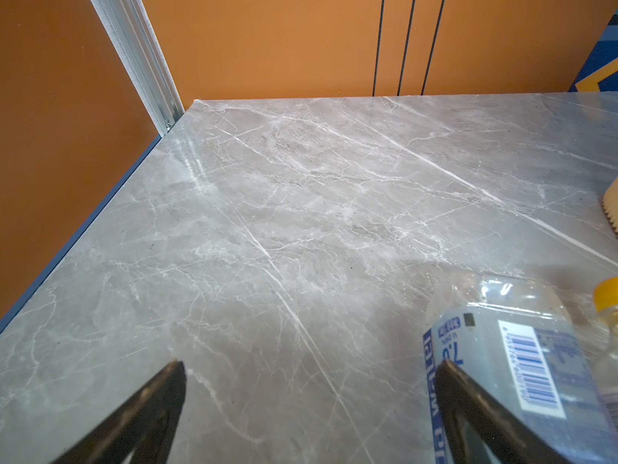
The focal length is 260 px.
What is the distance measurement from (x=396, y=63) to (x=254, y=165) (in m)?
0.25

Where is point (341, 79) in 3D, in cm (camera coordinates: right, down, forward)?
(4.9, -21.7, 39.1)

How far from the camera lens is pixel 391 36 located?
1.143 ft

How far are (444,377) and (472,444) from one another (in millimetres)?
18

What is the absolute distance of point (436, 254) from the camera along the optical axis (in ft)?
0.68

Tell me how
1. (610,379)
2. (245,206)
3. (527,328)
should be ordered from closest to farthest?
1. (527,328)
2. (610,379)
3. (245,206)

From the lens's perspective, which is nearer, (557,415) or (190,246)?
(557,415)

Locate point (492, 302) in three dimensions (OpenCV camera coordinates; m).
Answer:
(0.088, 0.031, 0.124)

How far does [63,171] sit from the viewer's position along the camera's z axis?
0.975 ft

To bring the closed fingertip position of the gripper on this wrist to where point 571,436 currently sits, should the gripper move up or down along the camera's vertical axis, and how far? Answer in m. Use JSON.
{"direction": "down", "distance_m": 0.018}

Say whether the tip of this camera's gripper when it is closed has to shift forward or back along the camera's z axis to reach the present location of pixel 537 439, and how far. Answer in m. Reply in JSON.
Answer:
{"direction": "back", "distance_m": 0.034}

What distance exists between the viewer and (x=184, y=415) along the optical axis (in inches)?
6.04

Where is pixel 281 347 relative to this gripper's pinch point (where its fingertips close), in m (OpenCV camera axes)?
(-0.018, 0.021, 0.078)

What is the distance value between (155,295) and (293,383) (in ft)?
0.41

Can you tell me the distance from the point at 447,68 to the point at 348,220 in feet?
0.96

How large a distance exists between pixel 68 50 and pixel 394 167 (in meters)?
0.39

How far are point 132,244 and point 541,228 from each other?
0.36 metres

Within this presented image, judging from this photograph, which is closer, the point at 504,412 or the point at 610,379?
the point at 504,412

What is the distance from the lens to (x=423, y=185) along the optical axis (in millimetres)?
259

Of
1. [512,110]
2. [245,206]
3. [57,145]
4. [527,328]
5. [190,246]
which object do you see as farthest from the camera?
[512,110]

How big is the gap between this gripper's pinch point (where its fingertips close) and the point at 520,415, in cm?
7.9

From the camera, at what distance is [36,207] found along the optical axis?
10.73 inches

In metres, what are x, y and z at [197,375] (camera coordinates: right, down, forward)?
(-0.070, 0.085, 0.166)

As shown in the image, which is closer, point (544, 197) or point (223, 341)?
point (223, 341)

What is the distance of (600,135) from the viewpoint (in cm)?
28.8

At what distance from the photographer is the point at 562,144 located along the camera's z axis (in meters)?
0.28

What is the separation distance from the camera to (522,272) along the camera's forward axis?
0.19m
